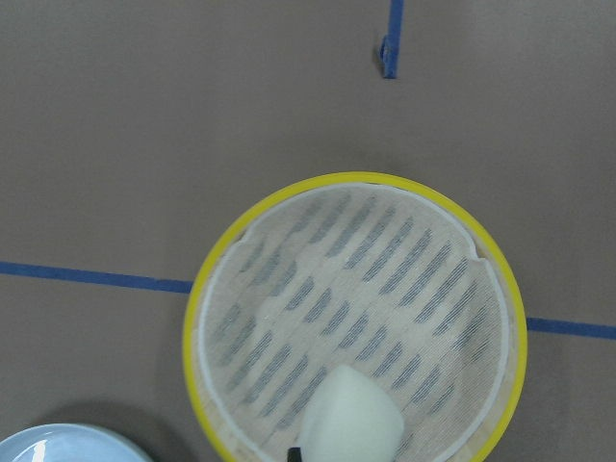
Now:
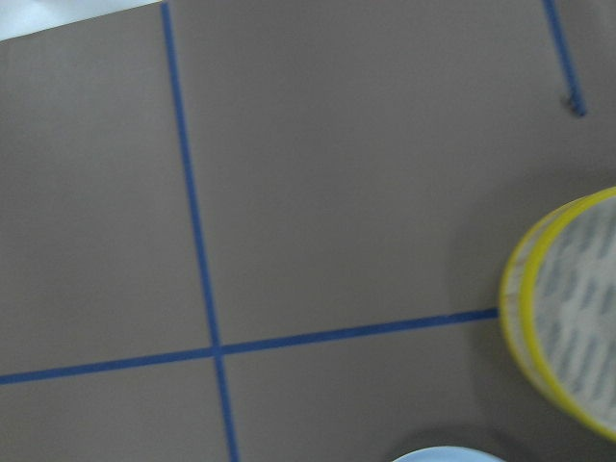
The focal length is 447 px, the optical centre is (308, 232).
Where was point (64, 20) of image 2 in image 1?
out of view
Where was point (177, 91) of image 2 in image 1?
out of view
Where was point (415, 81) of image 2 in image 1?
[161, 13]
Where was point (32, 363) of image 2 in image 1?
out of view
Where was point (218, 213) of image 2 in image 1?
out of view
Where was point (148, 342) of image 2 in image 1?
out of view
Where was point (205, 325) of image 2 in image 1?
out of view
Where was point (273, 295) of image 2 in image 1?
out of view
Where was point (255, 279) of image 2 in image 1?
out of view
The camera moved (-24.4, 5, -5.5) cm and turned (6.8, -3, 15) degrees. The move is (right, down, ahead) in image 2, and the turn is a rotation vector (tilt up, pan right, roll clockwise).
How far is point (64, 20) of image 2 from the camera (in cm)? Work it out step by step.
Same point in image 1: out of view, so can't triangulate
Depth by eye ≈ 50.8 cm
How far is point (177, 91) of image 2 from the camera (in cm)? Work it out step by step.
Same point in image 1: out of view, so can't triangulate
Depth by eye ≈ 48.0 cm
